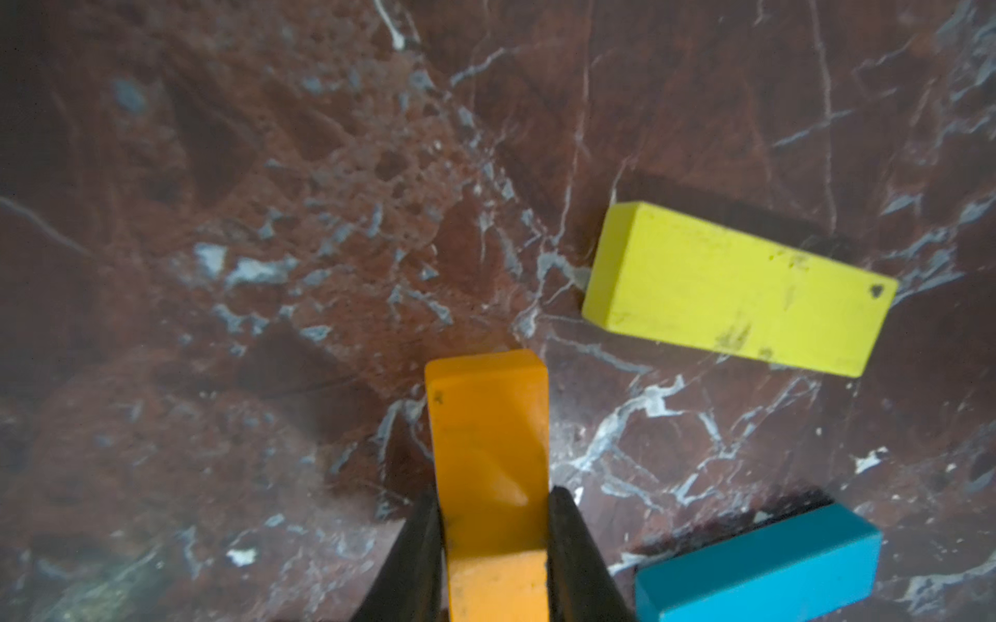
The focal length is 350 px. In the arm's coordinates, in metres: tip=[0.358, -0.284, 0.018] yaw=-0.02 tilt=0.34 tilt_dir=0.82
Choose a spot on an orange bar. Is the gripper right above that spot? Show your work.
Orange bar: at (488, 441)
Where the gripper would land: (496, 506)
Gap right in the picture ≈ -0.002 m
Gap up in the picture ≈ 0.023 m
Picture right, in the arm's axes = (cos(yaw), sin(yaw)) = (cos(-0.02), sin(-0.02)) = (1.000, -0.020)
Picture up, in the arm's axes = (-sin(yaw), cos(yaw)) = (0.020, 1.000)
Move = gap right × picture right + gap up × picture up = -0.002 × (1.000, -0.020) + 0.023 × (0.020, 1.000) = (-0.002, 0.023) m
Target = tip + move = (0.358, -0.284) + (-0.002, 0.023) = (0.356, -0.261) m
Length of the move = √((-0.002)² + 0.023²) = 0.023 m
Lined up (within 0.02 m)? 0.023 ≥ 0.02, so no
